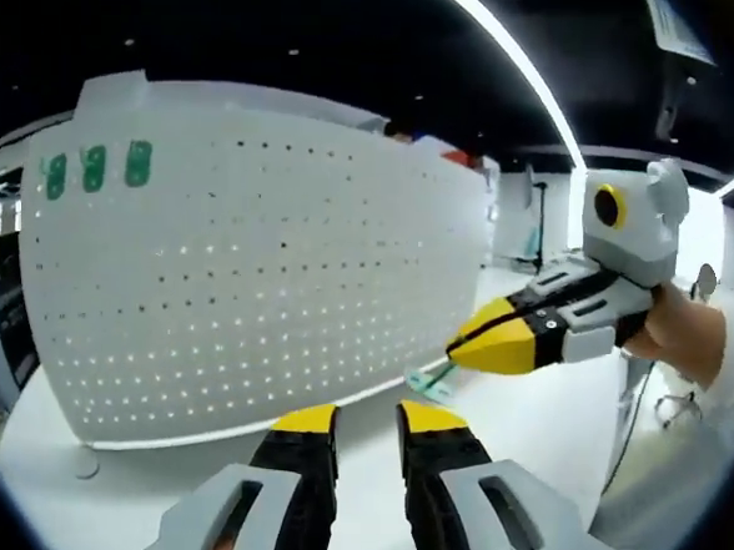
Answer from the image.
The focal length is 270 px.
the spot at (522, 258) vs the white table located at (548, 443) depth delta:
162.3 centimeters.
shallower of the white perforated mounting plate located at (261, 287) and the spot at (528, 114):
The white perforated mounting plate located at (261, 287).
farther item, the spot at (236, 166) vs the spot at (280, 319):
The spot at (280, 319).
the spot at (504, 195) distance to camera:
475.1 centimeters.
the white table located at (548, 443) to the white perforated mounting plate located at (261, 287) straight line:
41.4 centimeters.
